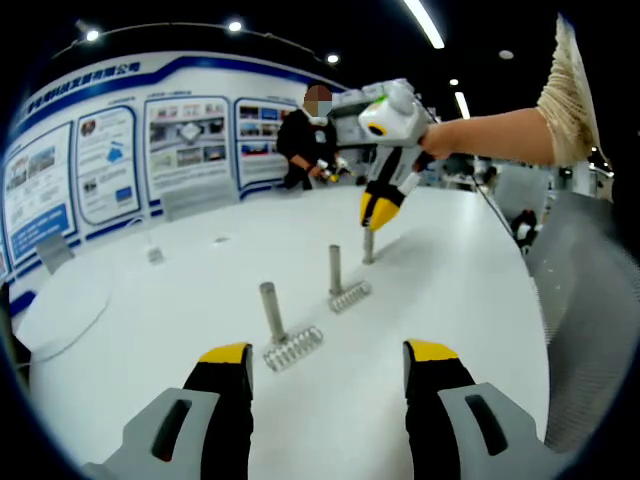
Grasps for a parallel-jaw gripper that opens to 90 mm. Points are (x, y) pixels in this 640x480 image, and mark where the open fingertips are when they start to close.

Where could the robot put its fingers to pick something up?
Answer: [[262, 374], [320, 327]]

